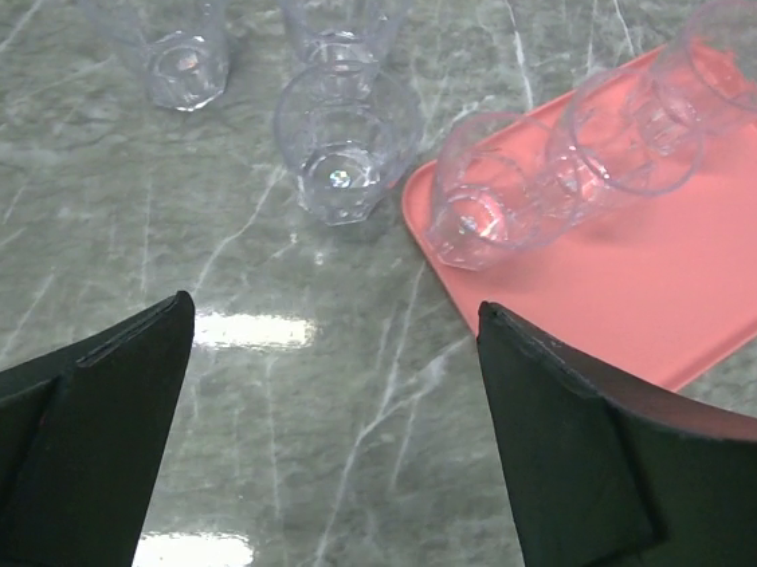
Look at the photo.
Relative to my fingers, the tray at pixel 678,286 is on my right.
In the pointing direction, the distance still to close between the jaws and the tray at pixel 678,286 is 144 mm.
